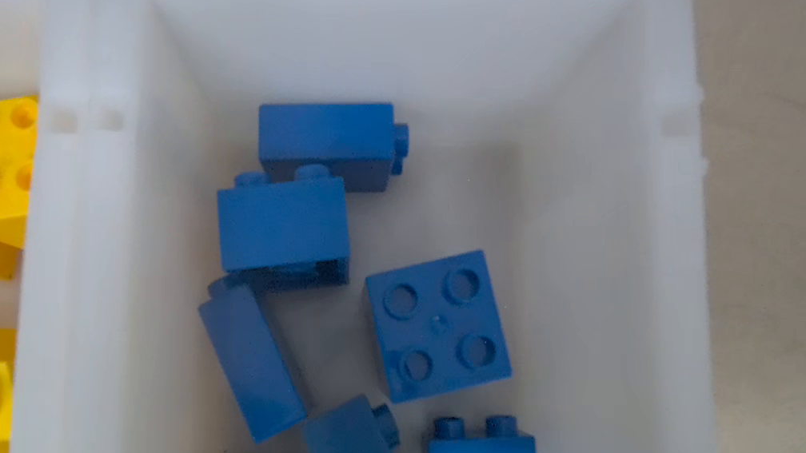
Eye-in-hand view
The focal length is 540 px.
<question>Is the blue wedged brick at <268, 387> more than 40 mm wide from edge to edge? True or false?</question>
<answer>false</answer>
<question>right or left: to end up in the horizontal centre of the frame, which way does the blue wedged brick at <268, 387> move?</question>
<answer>right</answer>
